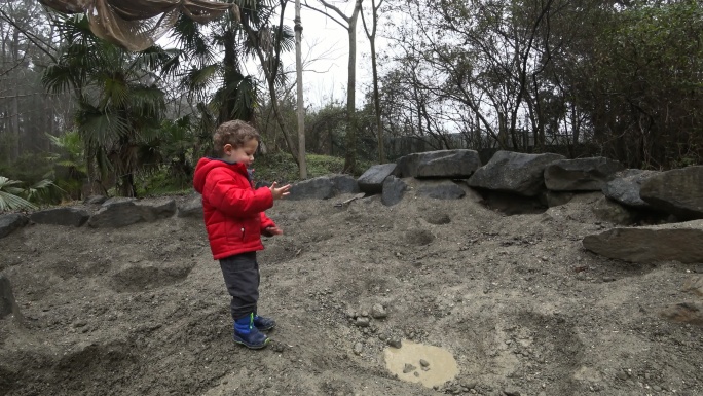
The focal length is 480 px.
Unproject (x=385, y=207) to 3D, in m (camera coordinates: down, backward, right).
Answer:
(0.09, -4.72, 0.34)

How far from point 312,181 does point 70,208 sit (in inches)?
99.2

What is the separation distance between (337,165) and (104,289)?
5963mm

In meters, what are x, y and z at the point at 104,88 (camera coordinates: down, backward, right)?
(-1.46, -6.43, -3.32)

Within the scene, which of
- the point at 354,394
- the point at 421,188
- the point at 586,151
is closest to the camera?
the point at 354,394

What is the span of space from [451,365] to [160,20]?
4559mm

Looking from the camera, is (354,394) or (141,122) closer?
(354,394)

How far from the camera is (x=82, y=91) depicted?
6.76 metres

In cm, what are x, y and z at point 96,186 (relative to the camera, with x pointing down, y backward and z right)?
(-17, -715, -382)

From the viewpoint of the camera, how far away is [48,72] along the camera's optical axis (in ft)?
21.1

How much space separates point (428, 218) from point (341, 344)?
2095 mm

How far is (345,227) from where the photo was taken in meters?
4.42

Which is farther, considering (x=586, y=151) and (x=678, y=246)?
(x=586, y=151)

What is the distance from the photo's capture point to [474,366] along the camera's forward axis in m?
2.34

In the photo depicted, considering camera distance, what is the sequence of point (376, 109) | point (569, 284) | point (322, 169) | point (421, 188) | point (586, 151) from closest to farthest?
point (569, 284)
point (421, 188)
point (586, 151)
point (376, 109)
point (322, 169)

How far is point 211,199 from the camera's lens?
210 centimetres

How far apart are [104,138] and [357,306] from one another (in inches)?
193

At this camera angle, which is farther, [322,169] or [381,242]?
[322,169]

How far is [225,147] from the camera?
221 centimetres

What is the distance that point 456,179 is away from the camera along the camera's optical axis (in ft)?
16.2

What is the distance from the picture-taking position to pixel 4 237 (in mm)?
4539

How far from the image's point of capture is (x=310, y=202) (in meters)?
5.24

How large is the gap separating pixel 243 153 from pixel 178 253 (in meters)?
2.33
